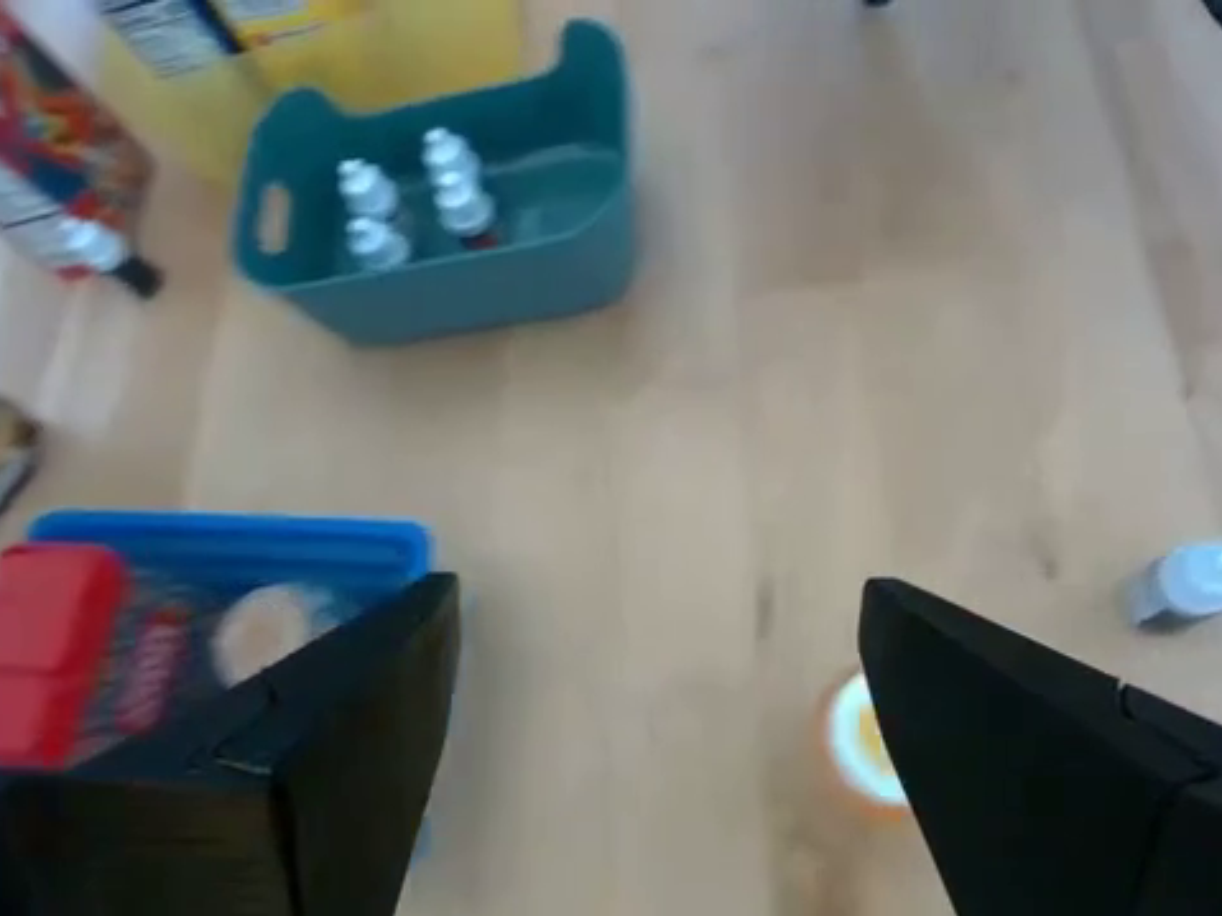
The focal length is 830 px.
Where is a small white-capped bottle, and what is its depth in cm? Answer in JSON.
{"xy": [1190, 588], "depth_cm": 21.2}
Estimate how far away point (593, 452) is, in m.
0.309
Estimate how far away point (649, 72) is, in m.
0.373
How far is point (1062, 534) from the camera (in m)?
0.259
